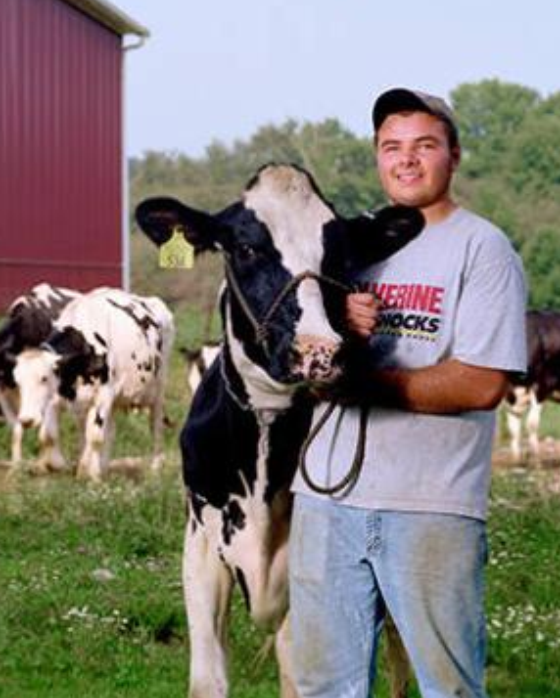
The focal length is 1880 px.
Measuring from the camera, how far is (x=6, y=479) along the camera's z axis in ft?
56.8

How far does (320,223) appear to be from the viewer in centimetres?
577

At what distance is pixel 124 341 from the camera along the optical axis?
19531 millimetres

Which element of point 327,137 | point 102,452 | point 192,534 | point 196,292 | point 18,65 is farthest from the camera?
point 327,137

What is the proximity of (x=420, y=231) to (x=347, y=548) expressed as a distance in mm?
954

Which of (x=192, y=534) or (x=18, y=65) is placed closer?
(x=192, y=534)

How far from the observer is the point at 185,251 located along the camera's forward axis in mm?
6107

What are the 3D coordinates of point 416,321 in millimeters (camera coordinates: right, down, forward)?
(391, -79, 5394)

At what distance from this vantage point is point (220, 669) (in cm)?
641

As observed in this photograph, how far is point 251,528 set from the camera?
6341 mm

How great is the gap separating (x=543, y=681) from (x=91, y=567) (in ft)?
11.5

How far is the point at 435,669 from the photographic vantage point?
17.5 ft

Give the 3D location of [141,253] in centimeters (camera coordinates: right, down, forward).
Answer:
(-397, -275, 5438)

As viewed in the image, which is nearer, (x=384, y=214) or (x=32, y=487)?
(x=384, y=214)

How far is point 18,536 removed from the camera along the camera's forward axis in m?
13.0

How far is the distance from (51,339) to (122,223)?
1183cm

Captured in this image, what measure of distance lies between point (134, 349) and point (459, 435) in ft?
46.9

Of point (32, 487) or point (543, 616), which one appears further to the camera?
point (32, 487)

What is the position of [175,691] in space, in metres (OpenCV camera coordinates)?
(-0.51, 1.68, 9.15)

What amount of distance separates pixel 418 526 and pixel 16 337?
49.1ft

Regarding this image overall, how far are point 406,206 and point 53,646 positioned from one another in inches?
209

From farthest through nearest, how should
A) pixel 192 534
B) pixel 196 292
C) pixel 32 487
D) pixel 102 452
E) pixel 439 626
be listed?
pixel 196 292 > pixel 102 452 > pixel 32 487 > pixel 192 534 > pixel 439 626

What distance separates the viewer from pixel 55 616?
1058 centimetres
